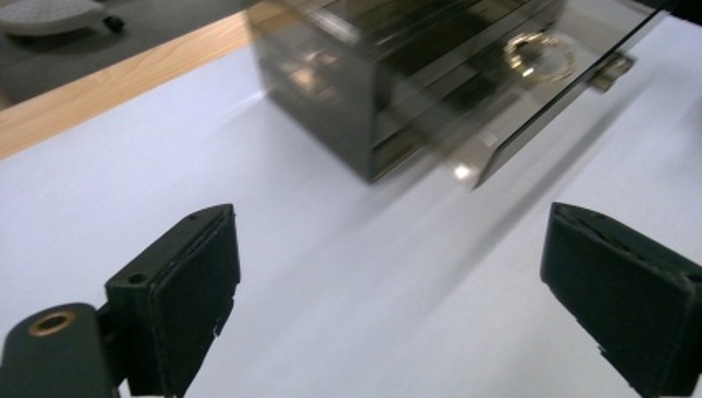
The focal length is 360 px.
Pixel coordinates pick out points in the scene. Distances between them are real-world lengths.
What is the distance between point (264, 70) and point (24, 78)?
5.141 ft

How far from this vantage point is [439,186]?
262 mm

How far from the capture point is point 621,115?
30.2 cm

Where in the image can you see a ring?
(537, 55)

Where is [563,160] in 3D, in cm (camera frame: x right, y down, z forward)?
(16.4, -3.0, 27.5)

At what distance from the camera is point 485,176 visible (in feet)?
0.56

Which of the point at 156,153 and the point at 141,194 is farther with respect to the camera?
the point at 156,153

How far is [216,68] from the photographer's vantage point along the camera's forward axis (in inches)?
13.23

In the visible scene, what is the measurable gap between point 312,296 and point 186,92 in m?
0.22

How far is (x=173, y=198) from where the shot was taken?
0.26 meters

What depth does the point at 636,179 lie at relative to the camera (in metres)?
0.26

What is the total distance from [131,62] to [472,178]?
37.5 centimetres

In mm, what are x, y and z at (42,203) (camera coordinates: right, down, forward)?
(-220, 3, 254)

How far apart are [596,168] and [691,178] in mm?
66

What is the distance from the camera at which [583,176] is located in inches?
10.49

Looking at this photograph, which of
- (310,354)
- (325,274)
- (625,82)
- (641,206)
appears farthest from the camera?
(625,82)

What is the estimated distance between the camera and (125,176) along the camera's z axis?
267 millimetres

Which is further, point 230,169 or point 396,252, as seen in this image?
point 230,169
